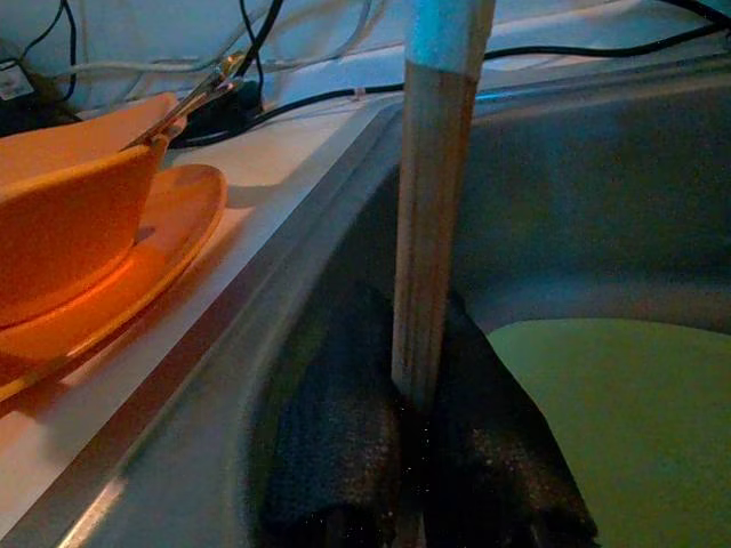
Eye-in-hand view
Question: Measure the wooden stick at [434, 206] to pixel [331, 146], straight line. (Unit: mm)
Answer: 273

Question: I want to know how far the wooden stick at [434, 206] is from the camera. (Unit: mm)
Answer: 59

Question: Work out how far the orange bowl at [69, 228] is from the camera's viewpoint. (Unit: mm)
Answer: 174

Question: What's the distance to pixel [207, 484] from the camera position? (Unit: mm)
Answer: 112

